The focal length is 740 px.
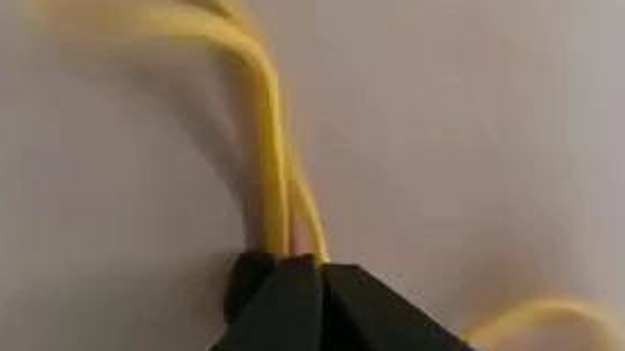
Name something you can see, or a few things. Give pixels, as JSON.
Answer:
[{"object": "yellow band", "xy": [272, 135]}]

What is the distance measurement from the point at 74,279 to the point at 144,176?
17 mm

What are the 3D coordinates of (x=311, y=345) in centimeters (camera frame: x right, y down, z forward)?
(0.0, 1.7, 7.7)

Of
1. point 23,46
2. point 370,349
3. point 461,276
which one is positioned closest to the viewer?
point 370,349

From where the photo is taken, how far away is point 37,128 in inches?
3.86

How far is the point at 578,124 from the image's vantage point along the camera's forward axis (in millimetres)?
119

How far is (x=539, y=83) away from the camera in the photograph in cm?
11.7

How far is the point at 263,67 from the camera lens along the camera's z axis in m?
0.104

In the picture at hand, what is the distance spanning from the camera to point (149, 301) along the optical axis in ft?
0.343

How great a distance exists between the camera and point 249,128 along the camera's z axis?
10.6 cm

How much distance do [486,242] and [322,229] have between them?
2.7 cm

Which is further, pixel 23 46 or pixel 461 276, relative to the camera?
pixel 461 276

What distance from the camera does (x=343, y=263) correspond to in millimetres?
112

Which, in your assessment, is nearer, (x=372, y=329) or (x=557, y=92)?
(x=372, y=329)

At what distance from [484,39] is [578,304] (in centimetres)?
4.5

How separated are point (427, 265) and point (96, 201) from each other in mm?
50

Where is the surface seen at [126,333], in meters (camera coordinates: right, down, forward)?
(-0.027, 0.022, 0.104)

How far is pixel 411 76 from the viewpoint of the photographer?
0.111 m
